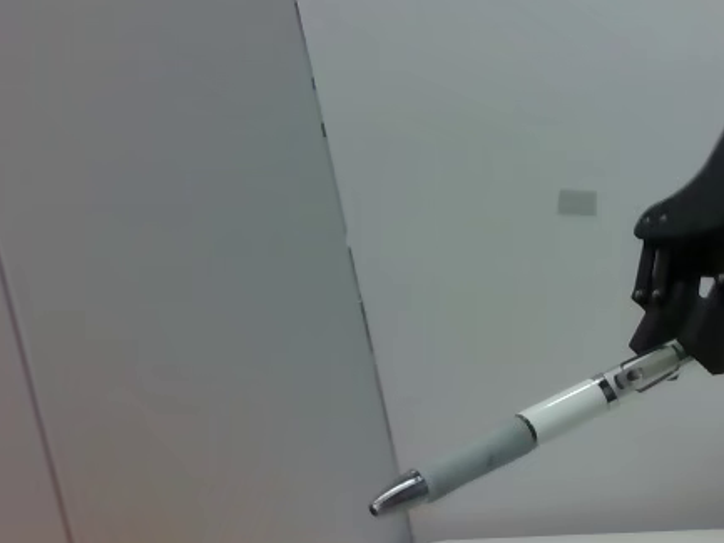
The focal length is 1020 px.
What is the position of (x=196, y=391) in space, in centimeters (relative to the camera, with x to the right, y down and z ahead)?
(-10.2, 7.4, 63.8)

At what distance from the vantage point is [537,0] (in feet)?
2.598

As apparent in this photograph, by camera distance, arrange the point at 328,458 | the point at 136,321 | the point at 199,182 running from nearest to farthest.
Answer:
the point at 136,321 < the point at 199,182 < the point at 328,458

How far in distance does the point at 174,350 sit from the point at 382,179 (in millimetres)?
298

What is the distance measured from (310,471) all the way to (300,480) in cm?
1.7

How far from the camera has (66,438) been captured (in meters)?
0.526

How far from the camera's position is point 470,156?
2.726 feet

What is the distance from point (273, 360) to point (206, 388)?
0.294ft

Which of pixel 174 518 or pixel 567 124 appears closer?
pixel 174 518

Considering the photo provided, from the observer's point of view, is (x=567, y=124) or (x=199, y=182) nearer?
(x=199, y=182)

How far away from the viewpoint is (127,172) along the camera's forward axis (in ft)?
1.989

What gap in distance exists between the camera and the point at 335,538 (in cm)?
77.8

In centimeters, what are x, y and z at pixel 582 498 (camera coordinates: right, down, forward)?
(18.4, 19.0, 85.5)

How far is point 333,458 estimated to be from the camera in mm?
797

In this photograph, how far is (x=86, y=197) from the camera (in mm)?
568

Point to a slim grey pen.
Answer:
(515, 440)

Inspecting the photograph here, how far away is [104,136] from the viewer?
1.939 feet

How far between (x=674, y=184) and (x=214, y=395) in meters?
0.388
